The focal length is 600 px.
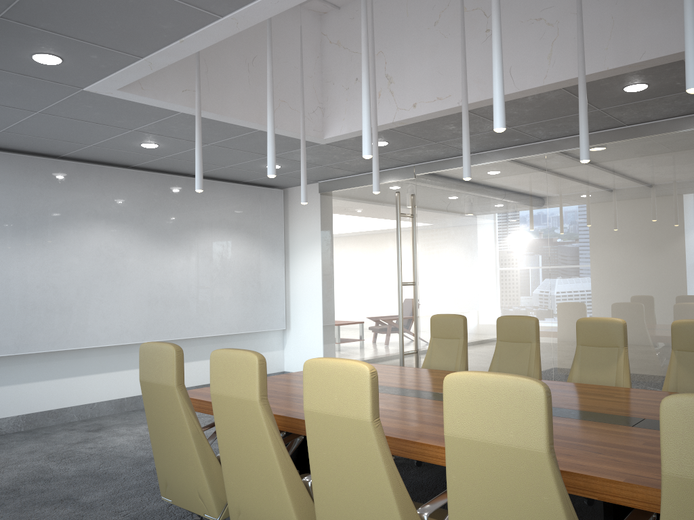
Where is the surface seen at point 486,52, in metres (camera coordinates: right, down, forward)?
(1.34, -1.99, 5.75)

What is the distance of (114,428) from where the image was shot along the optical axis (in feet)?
24.7

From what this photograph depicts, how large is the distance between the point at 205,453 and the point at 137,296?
5.24 meters

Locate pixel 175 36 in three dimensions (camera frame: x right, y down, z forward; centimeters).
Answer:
(-119, -155, 418)

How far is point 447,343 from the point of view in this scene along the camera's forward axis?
6.43m

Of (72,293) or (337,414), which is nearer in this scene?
(337,414)

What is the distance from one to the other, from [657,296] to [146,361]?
5.52 metres

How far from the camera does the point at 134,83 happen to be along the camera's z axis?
5377 millimetres

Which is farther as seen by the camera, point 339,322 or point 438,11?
point 339,322

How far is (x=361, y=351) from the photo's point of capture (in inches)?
377

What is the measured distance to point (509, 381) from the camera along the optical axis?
2.23 m

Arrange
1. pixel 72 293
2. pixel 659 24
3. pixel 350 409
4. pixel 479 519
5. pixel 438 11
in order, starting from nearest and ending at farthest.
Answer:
pixel 479 519, pixel 350 409, pixel 659 24, pixel 438 11, pixel 72 293

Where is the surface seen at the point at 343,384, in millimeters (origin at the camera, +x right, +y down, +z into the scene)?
(-17, 579, 2784)

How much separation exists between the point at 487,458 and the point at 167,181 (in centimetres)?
765

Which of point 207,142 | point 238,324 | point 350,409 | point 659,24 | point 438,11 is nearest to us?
point 350,409

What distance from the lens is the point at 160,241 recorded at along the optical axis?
29.0 feet

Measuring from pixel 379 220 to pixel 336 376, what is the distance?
668 cm

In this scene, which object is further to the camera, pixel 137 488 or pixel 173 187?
pixel 173 187

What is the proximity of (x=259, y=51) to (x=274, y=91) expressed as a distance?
1.43ft

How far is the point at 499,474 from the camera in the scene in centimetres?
229

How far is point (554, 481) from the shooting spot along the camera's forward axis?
2.14m

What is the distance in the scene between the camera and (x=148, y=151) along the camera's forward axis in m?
7.68

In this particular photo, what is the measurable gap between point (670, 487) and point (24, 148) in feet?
25.3
